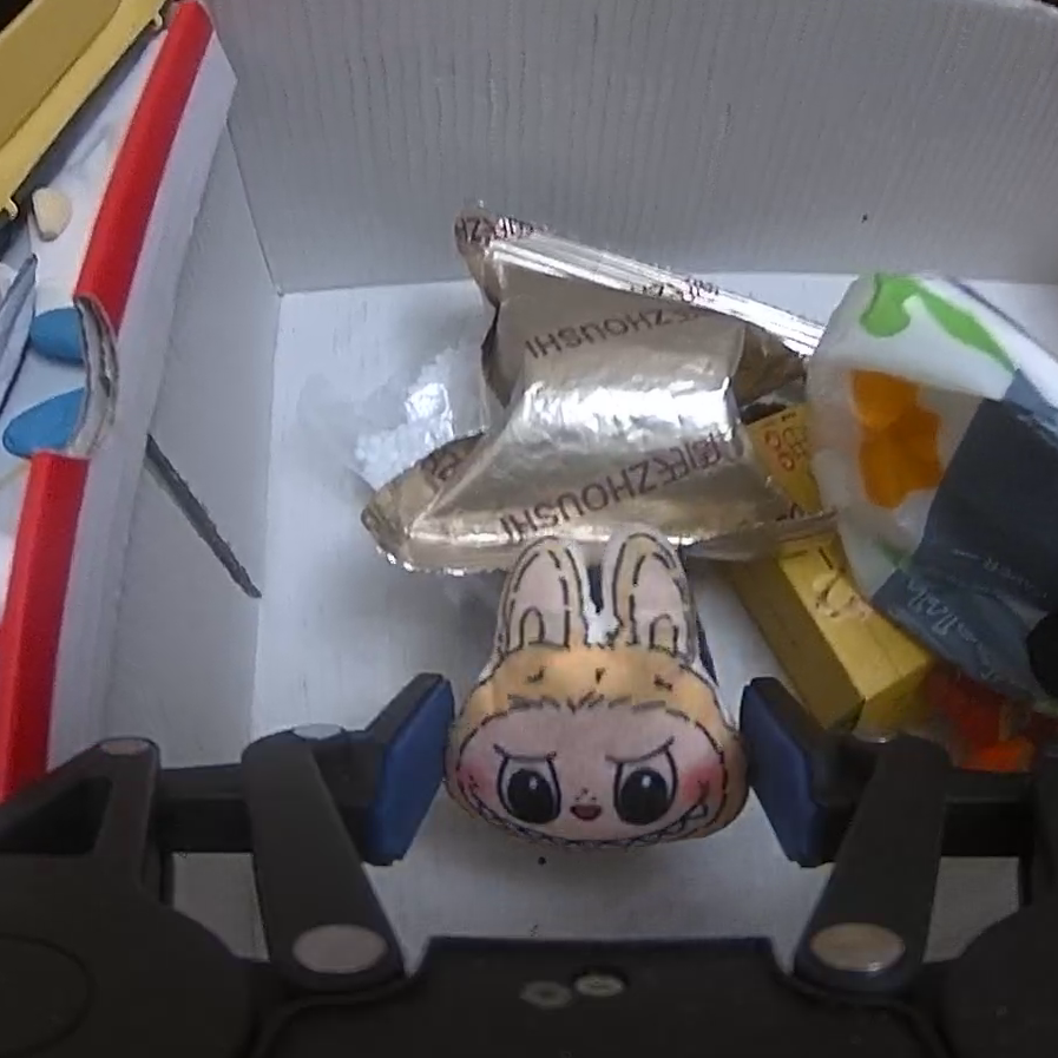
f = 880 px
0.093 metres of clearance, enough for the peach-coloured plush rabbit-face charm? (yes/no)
Yes.
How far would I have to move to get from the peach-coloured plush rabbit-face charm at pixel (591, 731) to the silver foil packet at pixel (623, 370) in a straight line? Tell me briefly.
Straight line: 0.071 metres.
